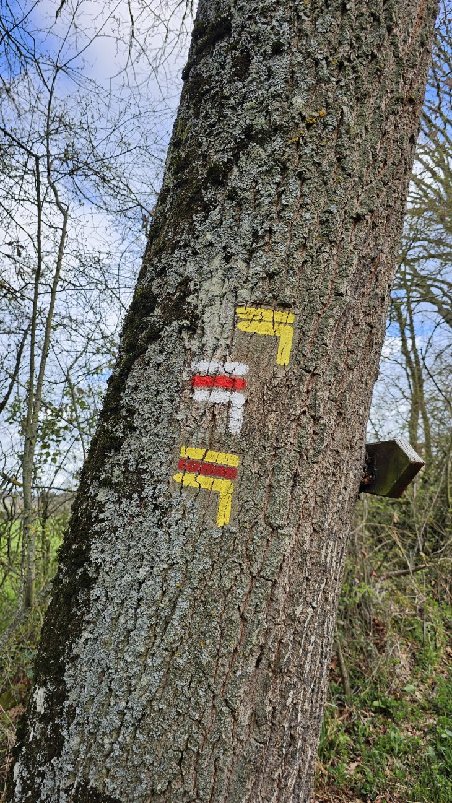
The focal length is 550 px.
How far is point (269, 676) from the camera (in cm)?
86.7
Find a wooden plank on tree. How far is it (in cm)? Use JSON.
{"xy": [389, 467], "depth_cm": 112.2}
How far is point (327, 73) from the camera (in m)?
0.979
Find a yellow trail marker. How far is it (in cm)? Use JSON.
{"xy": [269, 327], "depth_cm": 92.5}
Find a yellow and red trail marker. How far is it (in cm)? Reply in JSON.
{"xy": [210, 475], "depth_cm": 89.4}
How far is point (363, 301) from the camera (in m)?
1.004
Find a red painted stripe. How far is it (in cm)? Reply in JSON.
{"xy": [207, 469], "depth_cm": 89.6}
